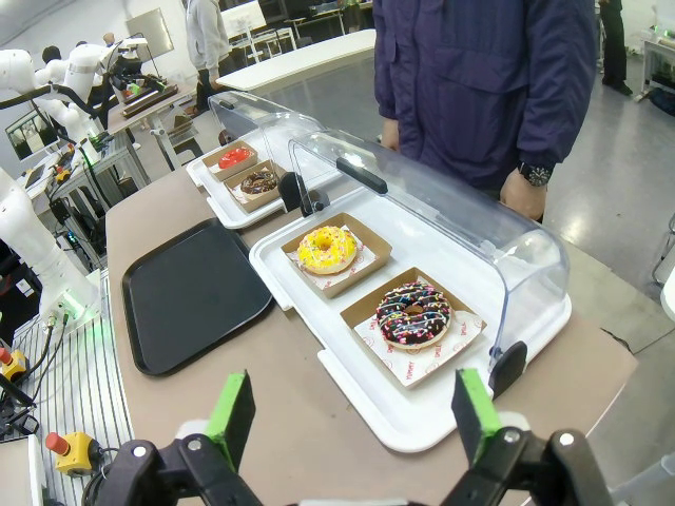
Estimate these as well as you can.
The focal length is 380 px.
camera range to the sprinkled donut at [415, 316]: 45.4 centimeters
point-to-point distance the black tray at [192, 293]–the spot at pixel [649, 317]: 151.4 centimeters
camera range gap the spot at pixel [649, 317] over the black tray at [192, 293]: 44.5 centimeters
